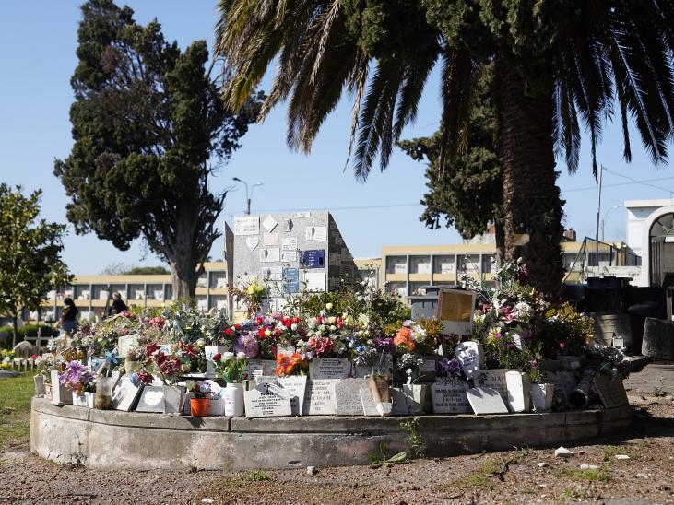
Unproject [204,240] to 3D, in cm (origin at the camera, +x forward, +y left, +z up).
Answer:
(3526, 573, 54)

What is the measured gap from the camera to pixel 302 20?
11248mm

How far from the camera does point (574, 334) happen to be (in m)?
8.45

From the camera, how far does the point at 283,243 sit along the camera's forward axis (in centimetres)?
1311

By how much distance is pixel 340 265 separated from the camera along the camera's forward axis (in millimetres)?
12821

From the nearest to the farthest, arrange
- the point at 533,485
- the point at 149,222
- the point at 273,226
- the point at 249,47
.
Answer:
1. the point at 533,485
2. the point at 249,47
3. the point at 273,226
4. the point at 149,222

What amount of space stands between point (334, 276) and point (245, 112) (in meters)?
24.8

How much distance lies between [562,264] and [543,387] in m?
4.73

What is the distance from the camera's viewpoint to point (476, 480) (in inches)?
235

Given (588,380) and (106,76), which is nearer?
(588,380)

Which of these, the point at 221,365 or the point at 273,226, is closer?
the point at 221,365

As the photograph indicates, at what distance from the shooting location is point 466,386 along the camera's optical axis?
7.28 m

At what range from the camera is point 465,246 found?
6473 cm

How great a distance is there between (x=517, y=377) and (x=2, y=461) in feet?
16.7

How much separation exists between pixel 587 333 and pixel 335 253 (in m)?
5.02

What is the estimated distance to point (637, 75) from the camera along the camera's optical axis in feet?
39.0

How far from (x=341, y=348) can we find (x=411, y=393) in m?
0.72

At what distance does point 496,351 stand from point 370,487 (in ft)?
7.57

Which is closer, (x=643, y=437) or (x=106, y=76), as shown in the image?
(x=643, y=437)

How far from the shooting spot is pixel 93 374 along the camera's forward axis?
7.88m

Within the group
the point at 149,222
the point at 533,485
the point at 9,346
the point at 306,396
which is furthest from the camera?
the point at 149,222

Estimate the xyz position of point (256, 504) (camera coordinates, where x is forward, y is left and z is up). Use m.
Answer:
(5.74, 0.56, -1.77)

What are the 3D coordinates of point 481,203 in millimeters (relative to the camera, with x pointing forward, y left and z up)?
(26753, -4732, 1612)
